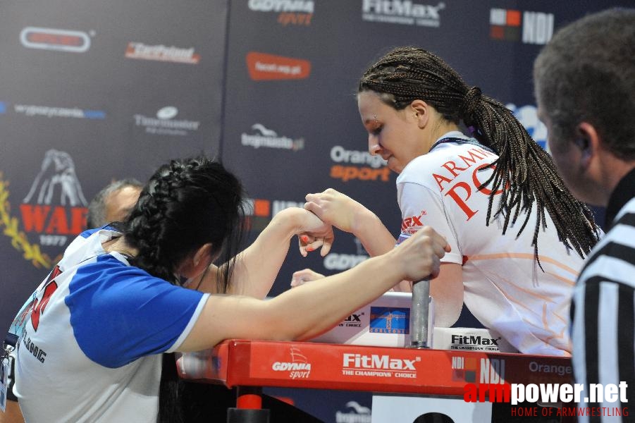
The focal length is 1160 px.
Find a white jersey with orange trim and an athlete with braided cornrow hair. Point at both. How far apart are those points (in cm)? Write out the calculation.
White jersey with orange trim: at (492, 250), depth ~ 234.9 cm
Athlete with braided cornrow hair: at (469, 201), depth ~ 235.7 cm
Offset in the image plane ~ 10.9 cm
Depth offset = 235.7 - 234.9 = 0.8 cm
Total distance = sqrt(offset in the image plane**2 + depth offset**2) = sqrt(10.9**2 + 0.8**2) = 10.9 cm
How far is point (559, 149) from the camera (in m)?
1.761
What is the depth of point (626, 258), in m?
1.635
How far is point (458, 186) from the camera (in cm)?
236.3
